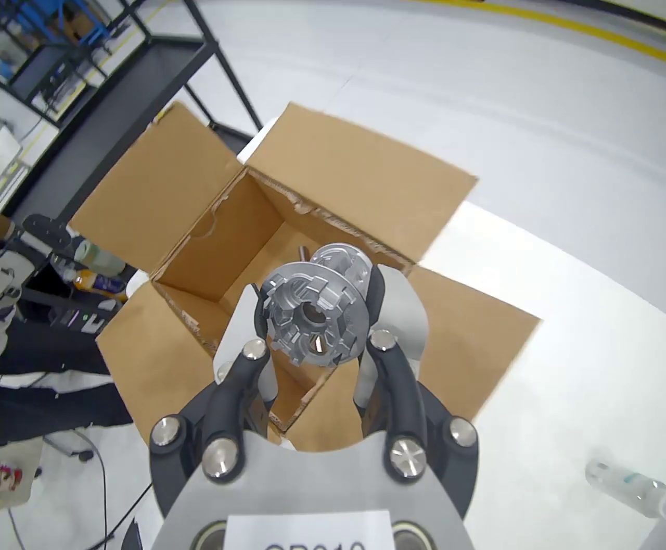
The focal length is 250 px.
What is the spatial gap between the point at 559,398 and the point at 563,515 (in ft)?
0.479

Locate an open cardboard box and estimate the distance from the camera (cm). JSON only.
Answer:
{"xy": [171, 155], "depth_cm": 34.8}

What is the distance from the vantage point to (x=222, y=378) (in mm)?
79

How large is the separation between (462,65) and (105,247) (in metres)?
1.876

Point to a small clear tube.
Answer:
[623, 485]

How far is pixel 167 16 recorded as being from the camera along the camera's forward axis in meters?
2.488

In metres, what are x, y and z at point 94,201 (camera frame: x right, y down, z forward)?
(-0.304, -0.101, 0.321)

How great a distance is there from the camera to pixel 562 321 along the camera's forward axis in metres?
0.347

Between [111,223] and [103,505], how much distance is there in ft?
4.990

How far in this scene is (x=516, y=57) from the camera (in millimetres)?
1236

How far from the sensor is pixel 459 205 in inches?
10.66

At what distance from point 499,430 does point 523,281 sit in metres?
0.219

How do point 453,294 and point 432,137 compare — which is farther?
point 432,137

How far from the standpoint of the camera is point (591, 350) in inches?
12.82

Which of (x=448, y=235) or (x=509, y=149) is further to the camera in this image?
(x=509, y=149)

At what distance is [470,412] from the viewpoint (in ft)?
0.606

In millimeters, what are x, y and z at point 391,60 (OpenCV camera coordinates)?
(428, -1354, 1471)

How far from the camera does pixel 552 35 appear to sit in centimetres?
121.4

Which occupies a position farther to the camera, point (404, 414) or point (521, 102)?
point (521, 102)
